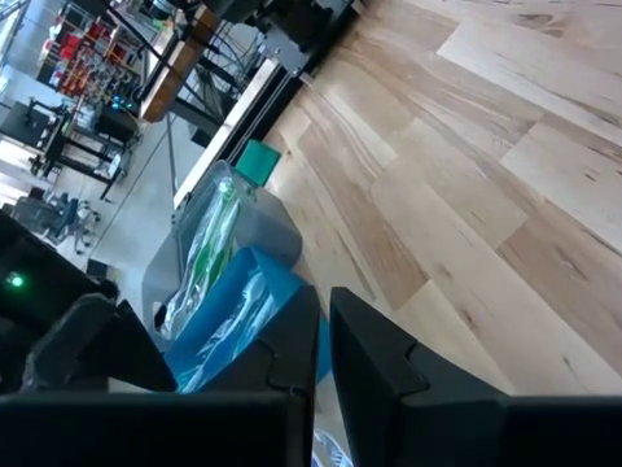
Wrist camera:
The point at [131, 204] vs the point at [563, 427]: is the first one nearer the camera? -> No
If I'm looking through this camera, how far away is the point at [47, 113] in metres? Round it. Reply in plain English. -> Its depth is about 4.4 meters.
Is the point at [610, 382] more in the foreground than the point at [86, 158]? -> Yes
Of the two, the point at [56, 99] and the point at [508, 306], which one is farther back? Reply in plain English. -> The point at [56, 99] is further.
Give the 3D distance separating the point at [610, 382] and the point at [47, 113]. (in metres) Round it. Reply in plain English. -> ~5.4 meters
What's the spatial distance between the point at [131, 204] and the point at [508, 306] in metres? Round it. Reply in plain English. -> roughly 4.8 meters
Please estimate how far the point at [56, 99] lies from the point at [86, 158]. (in metres) Round it. Reply in plain English. -> That's roughly 0.7 meters.
